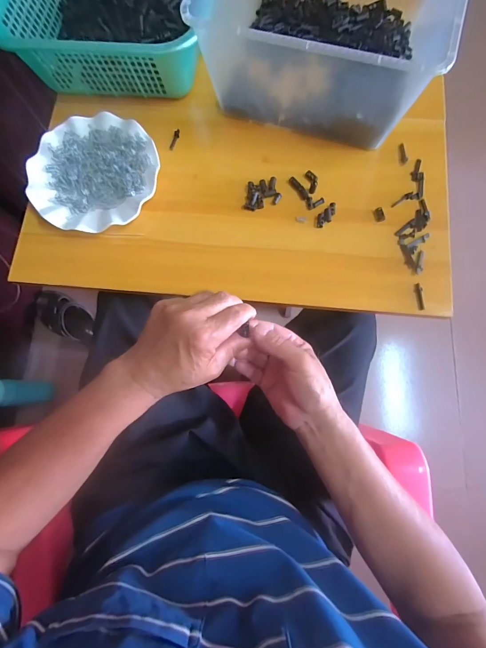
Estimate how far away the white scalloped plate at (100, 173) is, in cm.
46.7
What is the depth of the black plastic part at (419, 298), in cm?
41.9
